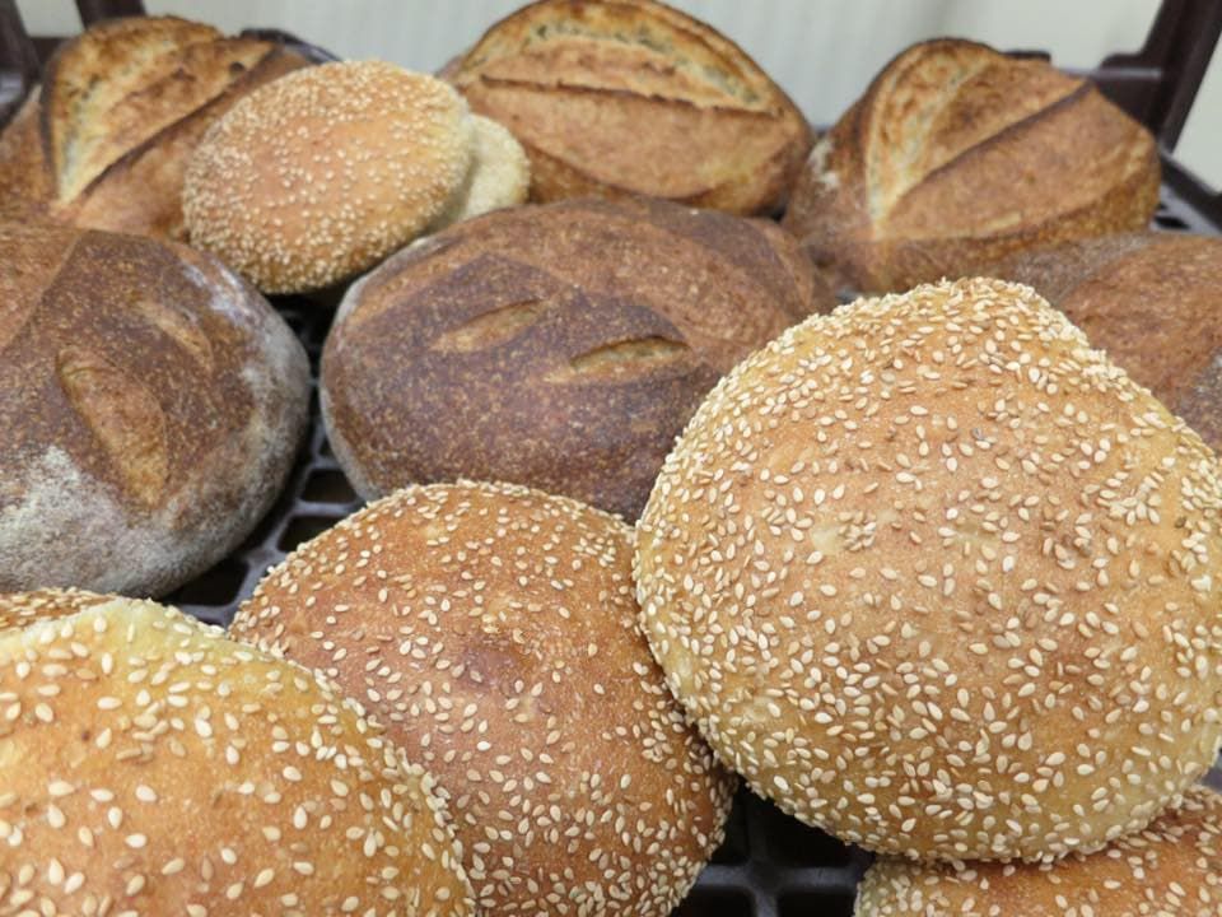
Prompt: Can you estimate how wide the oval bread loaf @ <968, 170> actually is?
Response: Approx. 0.117 m.

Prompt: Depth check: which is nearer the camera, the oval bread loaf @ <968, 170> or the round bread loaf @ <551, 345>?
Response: The round bread loaf.

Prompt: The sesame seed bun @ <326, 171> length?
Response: Approx. 0.143 m.

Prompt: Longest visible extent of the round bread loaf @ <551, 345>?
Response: Approx. 0.213 m.

